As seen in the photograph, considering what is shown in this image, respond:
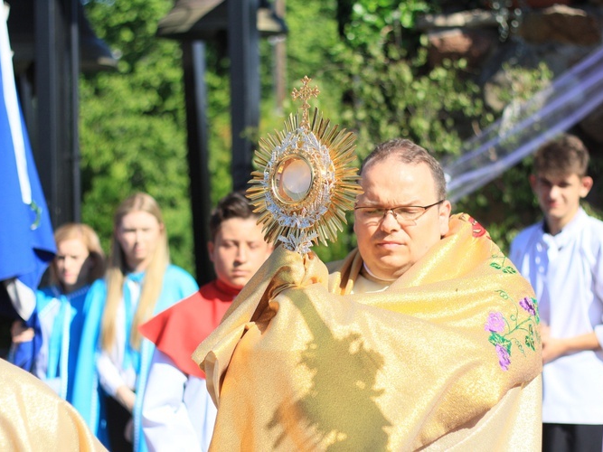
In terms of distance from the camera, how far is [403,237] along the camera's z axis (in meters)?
5.47

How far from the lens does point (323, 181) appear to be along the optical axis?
4754mm

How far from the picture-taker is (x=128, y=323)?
998cm

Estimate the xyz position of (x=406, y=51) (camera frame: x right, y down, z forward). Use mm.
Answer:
(755, -1253, 13852)

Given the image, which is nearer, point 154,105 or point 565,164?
point 565,164

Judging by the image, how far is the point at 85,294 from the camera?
10961mm

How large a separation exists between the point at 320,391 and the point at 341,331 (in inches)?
6.7

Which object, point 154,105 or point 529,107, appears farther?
point 154,105

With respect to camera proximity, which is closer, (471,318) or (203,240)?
(471,318)

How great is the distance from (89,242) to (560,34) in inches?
137

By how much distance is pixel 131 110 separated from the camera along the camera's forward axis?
3778 centimetres

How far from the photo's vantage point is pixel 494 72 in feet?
43.4

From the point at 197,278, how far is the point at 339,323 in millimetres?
8970

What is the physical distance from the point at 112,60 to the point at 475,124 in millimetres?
4611

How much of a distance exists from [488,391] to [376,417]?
304 millimetres

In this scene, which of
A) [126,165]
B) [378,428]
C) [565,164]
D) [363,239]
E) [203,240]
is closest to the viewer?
[378,428]

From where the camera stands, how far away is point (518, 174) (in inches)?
510

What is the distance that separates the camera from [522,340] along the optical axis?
5145 millimetres

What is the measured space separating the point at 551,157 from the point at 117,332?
2.46 metres

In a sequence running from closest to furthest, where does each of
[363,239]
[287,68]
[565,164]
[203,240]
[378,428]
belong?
[378,428] < [363,239] < [565,164] < [203,240] < [287,68]

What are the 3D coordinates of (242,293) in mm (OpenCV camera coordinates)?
(-161, 184, 5266)

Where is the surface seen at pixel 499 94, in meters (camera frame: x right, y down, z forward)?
(1.32, -0.88, 12.84)

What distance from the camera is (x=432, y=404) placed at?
4707 millimetres
